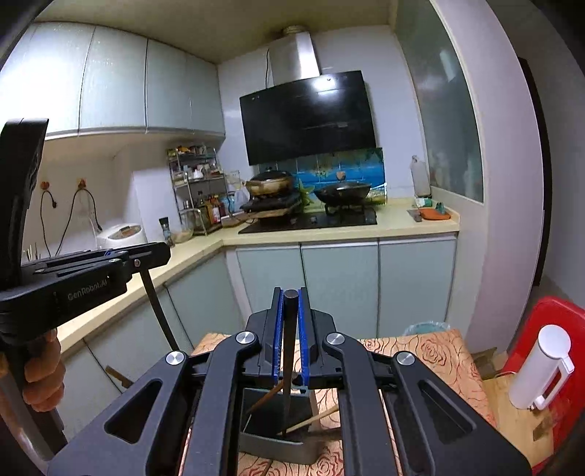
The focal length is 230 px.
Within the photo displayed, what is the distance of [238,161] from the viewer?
161.1 cm

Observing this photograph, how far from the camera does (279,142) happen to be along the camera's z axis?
4.458 feet

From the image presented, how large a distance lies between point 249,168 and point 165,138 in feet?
2.226

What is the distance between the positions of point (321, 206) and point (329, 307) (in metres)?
0.687

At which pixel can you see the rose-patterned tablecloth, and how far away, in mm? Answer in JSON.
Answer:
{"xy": [420, 347], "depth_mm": 390}

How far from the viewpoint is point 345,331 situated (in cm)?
114.4

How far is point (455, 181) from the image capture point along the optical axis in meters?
0.805

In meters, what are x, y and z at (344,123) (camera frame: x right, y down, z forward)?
(0.323, -0.700, 1.203)

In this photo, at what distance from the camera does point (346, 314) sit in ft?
3.626

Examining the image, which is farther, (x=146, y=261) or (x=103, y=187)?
(x=103, y=187)

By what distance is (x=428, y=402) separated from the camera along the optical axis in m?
0.050

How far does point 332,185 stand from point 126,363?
122.7 centimetres

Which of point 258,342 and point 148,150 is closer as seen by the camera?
point 258,342

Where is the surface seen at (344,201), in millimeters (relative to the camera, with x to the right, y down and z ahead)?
(279, -200, 1140)

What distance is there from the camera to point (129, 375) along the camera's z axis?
21.73 inches

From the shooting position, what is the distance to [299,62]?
3.808ft

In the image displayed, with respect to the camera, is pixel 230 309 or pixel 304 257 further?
pixel 230 309

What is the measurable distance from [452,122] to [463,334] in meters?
0.895

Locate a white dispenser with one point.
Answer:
[541, 370]

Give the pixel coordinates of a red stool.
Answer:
[547, 319]
